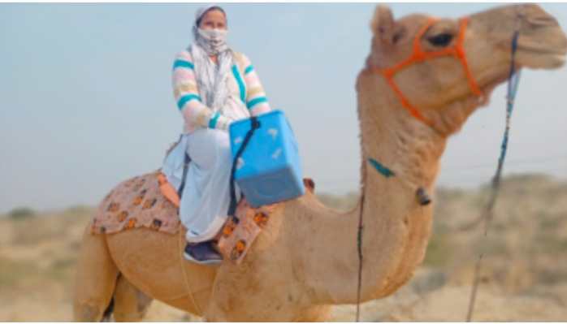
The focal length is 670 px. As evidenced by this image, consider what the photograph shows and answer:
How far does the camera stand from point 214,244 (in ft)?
13.3

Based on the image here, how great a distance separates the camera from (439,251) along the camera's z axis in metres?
13.3

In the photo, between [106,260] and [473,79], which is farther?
[106,260]

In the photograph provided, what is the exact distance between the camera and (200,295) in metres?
4.30

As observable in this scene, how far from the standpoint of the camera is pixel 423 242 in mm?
3424

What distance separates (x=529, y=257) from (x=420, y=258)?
10450 mm

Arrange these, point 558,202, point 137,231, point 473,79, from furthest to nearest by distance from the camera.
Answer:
point 558,202
point 137,231
point 473,79

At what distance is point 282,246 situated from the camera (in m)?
3.85

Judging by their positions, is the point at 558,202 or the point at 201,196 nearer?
the point at 201,196

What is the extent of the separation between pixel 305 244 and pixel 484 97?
128 cm

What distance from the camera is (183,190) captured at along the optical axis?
14.1ft

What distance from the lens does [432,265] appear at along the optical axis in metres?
12.8

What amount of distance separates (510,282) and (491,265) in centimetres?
92

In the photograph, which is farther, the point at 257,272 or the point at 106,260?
the point at 106,260

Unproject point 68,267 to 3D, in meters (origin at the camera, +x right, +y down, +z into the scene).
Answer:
(-5.29, 2.60, 16.58)

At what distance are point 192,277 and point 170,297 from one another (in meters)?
0.34

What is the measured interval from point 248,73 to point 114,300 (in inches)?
81.9

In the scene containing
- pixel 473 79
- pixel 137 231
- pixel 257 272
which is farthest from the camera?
pixel 137 231

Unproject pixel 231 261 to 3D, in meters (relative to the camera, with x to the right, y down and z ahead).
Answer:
(-0.30, 0.58, 3.88)

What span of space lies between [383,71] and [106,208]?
2.48 metres

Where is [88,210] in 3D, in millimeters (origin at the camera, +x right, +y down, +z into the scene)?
(-6809, 1706, 23577)

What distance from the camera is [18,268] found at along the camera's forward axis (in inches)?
626

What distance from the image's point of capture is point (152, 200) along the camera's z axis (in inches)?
180
